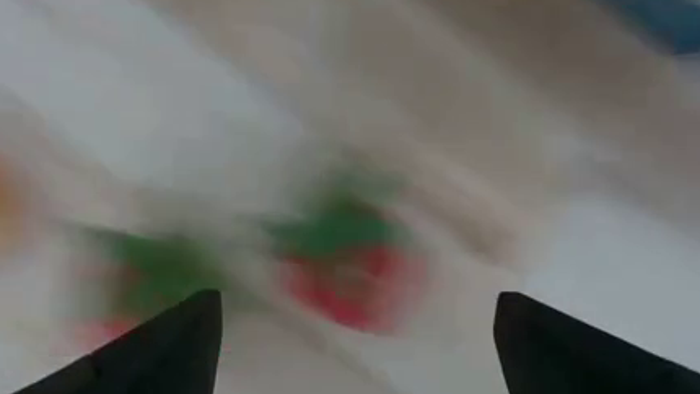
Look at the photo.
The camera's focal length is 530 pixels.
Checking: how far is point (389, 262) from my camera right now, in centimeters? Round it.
15 cm
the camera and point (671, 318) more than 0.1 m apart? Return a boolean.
true
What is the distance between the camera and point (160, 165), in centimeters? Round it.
15 cm
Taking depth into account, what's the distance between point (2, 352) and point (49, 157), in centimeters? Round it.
6 cm
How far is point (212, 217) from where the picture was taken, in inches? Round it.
6 in
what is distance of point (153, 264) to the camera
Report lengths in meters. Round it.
0.15 m
